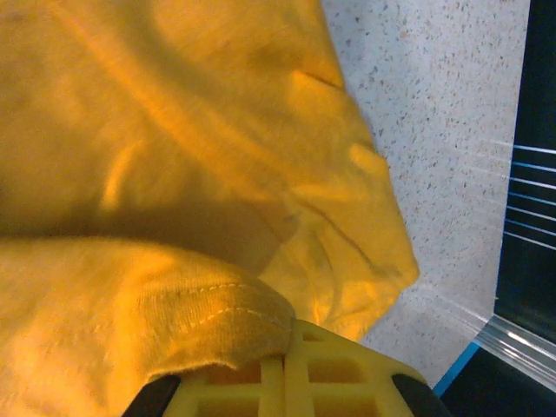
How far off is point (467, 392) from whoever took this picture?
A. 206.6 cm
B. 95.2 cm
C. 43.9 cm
C.
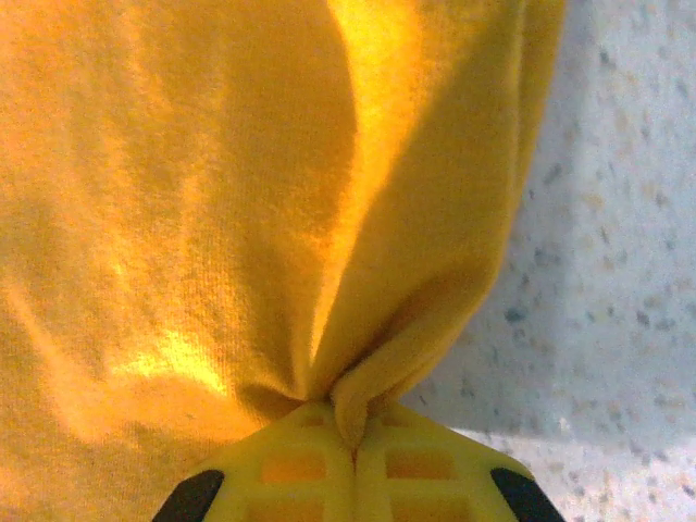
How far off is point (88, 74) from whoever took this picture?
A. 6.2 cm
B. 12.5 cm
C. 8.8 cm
C.
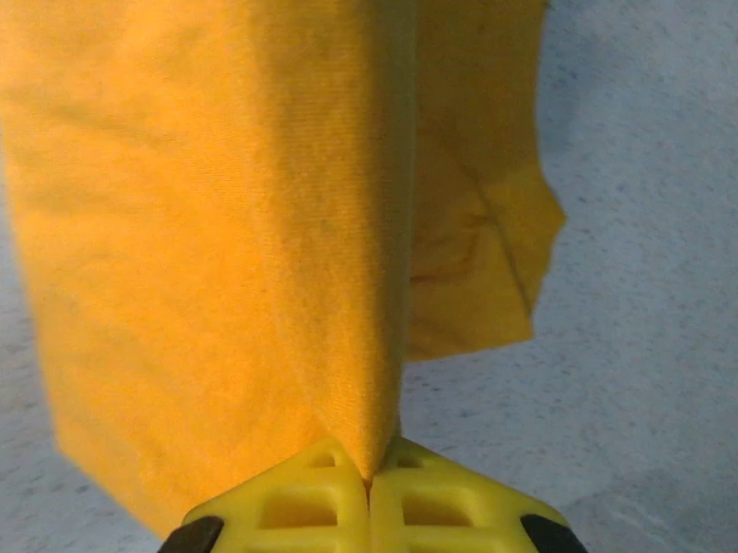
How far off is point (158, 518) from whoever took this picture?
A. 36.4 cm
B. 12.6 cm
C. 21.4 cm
C.
